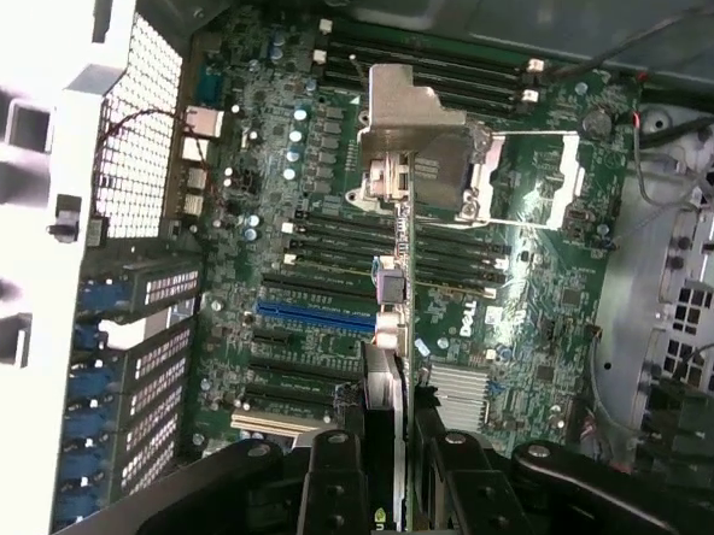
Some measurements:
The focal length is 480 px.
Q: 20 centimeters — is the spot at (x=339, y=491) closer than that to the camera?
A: yes
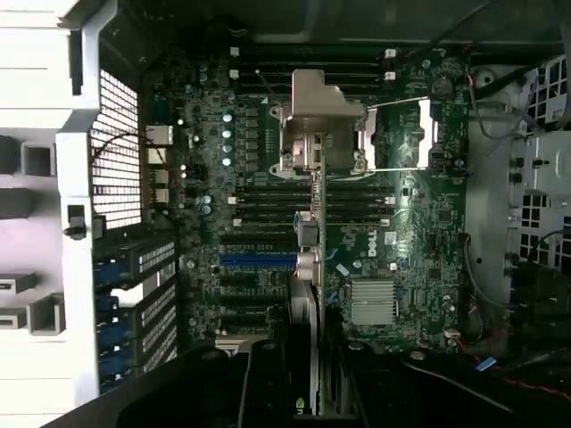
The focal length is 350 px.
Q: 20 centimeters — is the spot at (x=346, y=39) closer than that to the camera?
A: no
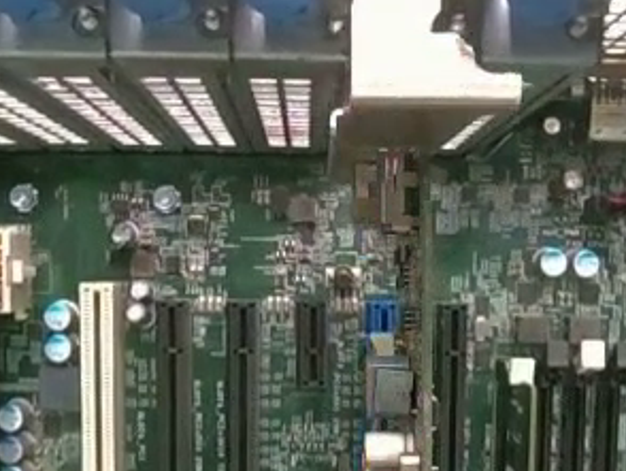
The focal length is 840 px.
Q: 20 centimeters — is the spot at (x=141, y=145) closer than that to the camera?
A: no
